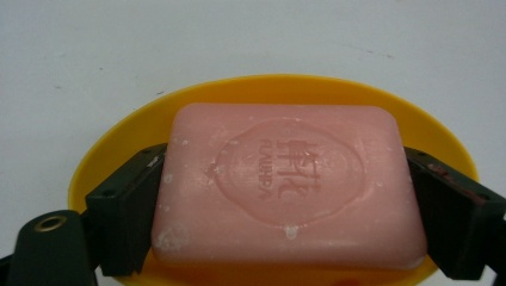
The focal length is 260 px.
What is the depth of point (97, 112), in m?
0.15
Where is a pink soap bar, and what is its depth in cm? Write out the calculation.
Location: (287, 191)
Opposite edges: (161, 181), (412, 188)
Size in the image = √((412 − 161)² + (188 − 181)²) = 251 px
Real size ≈ 7.2 cm
Distance from the camera = focal length × real size ÷ size in the image = 260 × 7.2 ÷ 251 = 7.5 cm
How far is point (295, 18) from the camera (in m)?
0.20
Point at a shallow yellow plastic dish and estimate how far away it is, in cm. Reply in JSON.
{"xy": [142, 130], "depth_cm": 8.3}
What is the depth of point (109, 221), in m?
0.06
